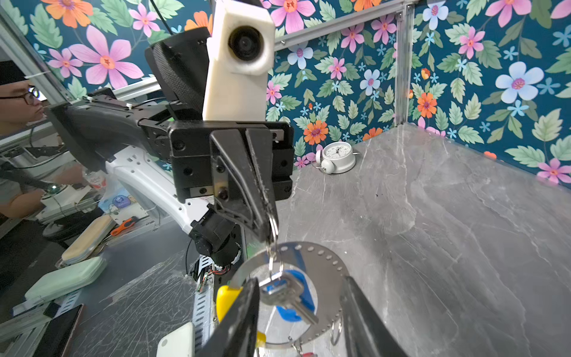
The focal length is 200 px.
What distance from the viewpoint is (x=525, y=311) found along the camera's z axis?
0.304m

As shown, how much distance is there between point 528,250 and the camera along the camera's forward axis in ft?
1.197

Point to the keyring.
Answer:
(321, 259)

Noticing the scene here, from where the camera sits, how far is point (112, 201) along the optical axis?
698mm

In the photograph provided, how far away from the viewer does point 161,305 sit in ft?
1.491

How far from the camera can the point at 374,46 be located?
71.8 centimetres

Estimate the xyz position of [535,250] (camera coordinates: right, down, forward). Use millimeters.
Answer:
(429, 134, 363)

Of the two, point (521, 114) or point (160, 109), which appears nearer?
point (160, 109)

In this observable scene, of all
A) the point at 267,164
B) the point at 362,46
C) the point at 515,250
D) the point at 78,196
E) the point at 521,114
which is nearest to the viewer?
the point at 267,164

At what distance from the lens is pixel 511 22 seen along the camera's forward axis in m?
0.455

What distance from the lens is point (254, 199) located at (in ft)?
0.371

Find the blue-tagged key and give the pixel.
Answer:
(287, 294)

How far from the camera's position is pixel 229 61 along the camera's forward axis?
12.6 centimetres

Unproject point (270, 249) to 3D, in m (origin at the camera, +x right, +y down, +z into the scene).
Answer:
(-0.016, 0.041, 0.113)

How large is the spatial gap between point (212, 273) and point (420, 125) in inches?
33.36

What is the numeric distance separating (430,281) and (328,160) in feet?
1.314

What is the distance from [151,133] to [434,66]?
0.805 metres

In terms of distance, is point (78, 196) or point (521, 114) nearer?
point (521, 114)

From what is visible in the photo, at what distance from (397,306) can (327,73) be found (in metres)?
0.661
